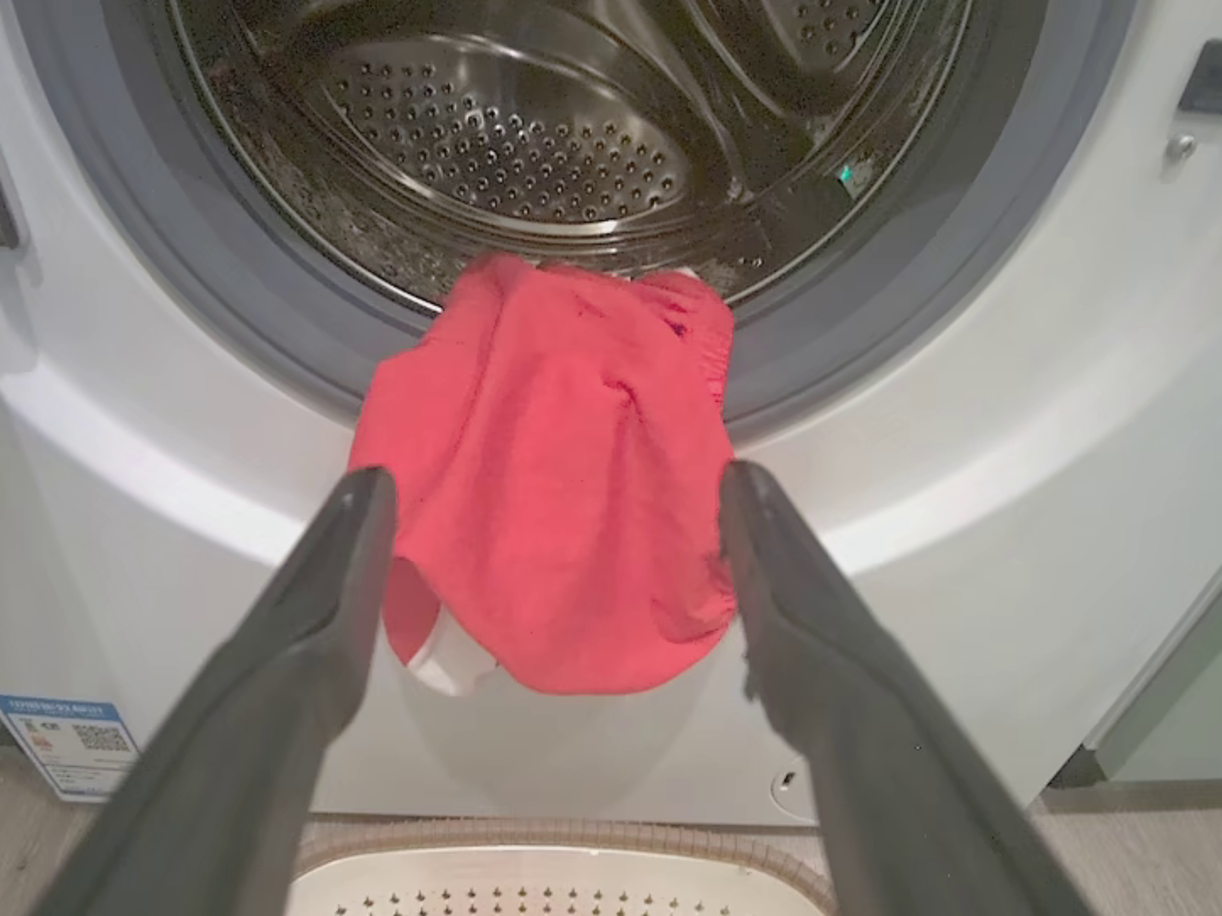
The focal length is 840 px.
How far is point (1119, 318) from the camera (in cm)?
30.5
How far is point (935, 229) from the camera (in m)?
0.291
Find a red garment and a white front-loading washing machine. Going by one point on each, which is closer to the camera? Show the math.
Red garment: at (543, 431), depth ≈ 32.4 cm
White front-loading washing machine: at (1069, 88), depth ≈ 25.5 cm
Comparison: 25.5 < 32.4
Closer to the camera: white front-loading washing machine
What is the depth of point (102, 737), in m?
0.468
